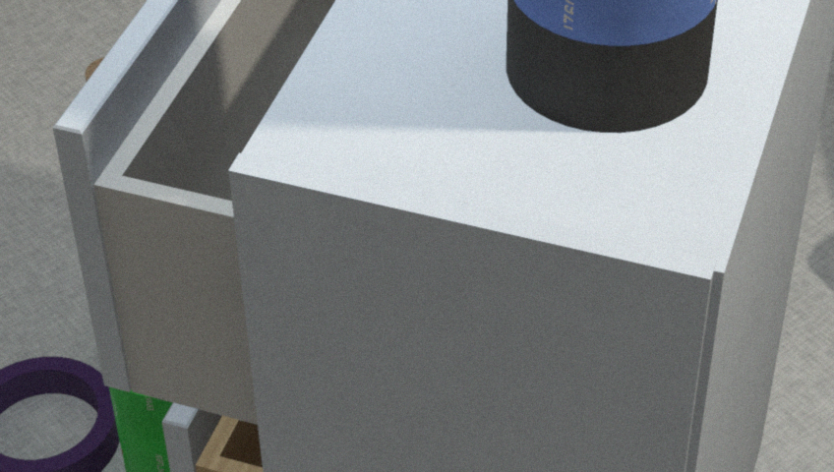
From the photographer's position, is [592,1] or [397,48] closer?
[592,1]

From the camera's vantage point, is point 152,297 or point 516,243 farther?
point 152,297

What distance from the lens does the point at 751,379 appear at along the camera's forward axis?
3.006ft

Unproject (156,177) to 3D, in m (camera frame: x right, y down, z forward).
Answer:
(-0.105, -0.024, 0.744)

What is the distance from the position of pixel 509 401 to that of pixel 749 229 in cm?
10.9

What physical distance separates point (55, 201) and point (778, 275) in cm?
62.4

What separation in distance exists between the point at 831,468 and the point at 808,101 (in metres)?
0.388

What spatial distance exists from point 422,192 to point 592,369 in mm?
89

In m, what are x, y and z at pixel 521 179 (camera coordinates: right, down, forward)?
(0.037, -0.020, 0.647)

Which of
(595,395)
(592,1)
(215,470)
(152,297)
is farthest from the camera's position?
(215,470)

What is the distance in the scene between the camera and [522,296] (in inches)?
25.39

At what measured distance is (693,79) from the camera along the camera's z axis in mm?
663

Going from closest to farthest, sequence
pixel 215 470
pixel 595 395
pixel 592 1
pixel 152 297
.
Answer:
pixel 592 1 < pixel 595 395 < pixel 152 297 < pixel 215 470

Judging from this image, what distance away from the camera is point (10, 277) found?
1.310 m

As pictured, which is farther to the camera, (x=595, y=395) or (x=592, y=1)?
(x=595, y=395)

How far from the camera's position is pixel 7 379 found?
3.966 feet

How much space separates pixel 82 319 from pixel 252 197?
651mm

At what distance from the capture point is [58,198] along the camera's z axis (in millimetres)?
1369

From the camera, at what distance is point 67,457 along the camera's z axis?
1161 mm

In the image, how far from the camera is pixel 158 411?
3.500 ft

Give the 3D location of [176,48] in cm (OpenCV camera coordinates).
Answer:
(-9.9, -7.7, 75.5)

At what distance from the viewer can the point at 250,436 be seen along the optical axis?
0.853m

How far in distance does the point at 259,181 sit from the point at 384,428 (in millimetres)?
127
